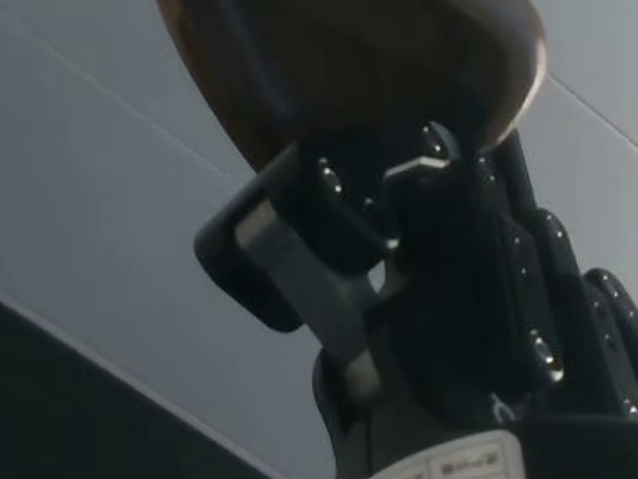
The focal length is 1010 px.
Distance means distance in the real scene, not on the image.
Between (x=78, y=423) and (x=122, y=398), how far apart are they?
8.0 cm

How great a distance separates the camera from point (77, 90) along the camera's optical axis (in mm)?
1343

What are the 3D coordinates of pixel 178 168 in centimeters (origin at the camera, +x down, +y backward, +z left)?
(-9.6, -137.8, 19.0)

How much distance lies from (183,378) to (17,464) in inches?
10.69

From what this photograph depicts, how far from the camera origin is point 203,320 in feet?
4.931

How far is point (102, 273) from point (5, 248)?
14.3 cm

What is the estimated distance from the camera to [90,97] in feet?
4.410

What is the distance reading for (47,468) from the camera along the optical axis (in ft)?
4.791

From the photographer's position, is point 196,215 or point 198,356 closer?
point 196,215

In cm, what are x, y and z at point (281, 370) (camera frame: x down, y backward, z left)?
(19.9, -153.1, 5.7)

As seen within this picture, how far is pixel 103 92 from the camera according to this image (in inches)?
52.62

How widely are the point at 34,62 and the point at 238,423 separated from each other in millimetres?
632

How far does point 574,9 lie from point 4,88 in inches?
28.97

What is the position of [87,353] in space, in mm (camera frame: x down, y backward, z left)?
(175, -1553, 355)

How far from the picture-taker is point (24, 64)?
133.5 centimetres

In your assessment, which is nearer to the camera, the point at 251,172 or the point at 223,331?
the point at 251,172

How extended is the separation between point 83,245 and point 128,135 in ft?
0.646

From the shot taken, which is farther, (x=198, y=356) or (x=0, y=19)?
(x=198, y=356)

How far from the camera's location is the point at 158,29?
50.45 inches

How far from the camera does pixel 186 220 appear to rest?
1.417 metres

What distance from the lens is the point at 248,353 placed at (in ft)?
4.996
